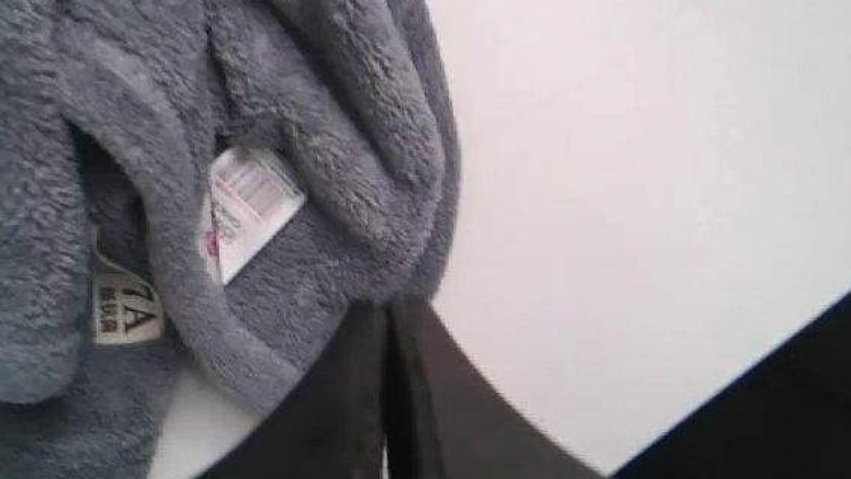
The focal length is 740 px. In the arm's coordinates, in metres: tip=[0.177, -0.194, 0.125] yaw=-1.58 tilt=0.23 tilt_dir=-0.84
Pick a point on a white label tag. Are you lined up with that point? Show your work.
White label tag: pixel (245, 209)
Spot straight below the gripper: (322, 209)
Offset right in the picture ≈ -0.024 m
Offset up in the picture ≈ 0.001 m
Picture right, in the arm's axes = (cos(yaw), sin(yaw)) = (cos(-1.58), sin(-1.58)) = (-0.009, -1.000)
Picture up, in the arm's axes = (-sin(yaw), cos(yaw)) = (1.000, -0.009)
Move = offset right * picture right + offset up * picture up = -0.024 * (-0.009, -1.000) + 0.001 * (1.000, -0.009) = (0.001, 0.024) m
Target = tip + move = (0.177, -0.194) + (0.001, 0.024) = (0.178, -0.170) m
Distance to move = sqrt(0.001^2 + 0.024^2) = 0.024 m
Lined up (within 0.02 m)? 0.024 >= 0.02, so no
